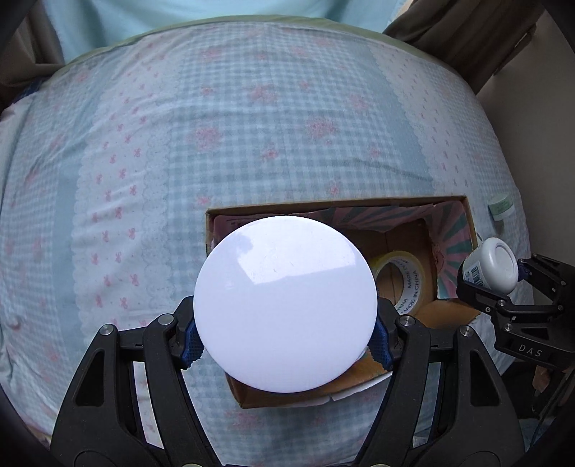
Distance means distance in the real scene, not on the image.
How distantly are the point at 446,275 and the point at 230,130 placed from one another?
1.265 feet

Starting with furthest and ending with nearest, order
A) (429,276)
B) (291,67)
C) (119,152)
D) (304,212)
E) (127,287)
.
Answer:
(291,67), (429,276), (119,152), (127,287), (304,212)

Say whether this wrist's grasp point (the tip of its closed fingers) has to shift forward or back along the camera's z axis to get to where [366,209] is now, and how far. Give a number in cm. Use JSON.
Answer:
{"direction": "forward", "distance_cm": 7.6}

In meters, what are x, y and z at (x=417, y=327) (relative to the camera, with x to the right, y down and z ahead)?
(0.051, 0.043, 0.069)

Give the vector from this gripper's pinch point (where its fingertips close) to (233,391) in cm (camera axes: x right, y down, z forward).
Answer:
(-4.4, 10.4, 0.4)

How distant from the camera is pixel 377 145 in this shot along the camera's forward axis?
324 mm

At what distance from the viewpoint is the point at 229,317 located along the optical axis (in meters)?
0.073

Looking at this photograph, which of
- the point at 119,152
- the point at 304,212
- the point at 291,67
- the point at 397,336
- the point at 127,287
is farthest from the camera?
the point at 291,67

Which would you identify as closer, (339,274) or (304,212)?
(339,274)

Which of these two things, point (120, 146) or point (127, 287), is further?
point (120, 146)

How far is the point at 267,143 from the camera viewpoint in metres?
0.294

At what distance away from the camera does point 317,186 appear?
29.1 centimetres

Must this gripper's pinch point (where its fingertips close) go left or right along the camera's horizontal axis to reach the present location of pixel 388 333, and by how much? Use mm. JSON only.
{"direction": "right", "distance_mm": 39}

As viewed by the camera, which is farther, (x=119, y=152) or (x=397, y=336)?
(x=119, y=152)

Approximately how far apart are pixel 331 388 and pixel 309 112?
35.8cm

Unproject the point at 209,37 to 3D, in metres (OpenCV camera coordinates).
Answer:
(-0.168, -0.391, 0.332)

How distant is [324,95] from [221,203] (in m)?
0.252

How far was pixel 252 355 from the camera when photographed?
0.219ft

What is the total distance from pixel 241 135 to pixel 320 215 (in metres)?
0.172

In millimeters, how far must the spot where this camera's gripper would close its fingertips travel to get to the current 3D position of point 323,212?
84

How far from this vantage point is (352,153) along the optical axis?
31.1 cm

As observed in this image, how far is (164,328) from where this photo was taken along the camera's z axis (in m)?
0.067

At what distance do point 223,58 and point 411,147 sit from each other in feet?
1.273

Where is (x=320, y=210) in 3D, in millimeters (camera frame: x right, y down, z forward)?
(28, -8, 190)

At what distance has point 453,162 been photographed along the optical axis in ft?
1.178

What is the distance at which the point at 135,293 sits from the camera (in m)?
0.219

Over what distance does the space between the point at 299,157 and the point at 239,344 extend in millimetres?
264
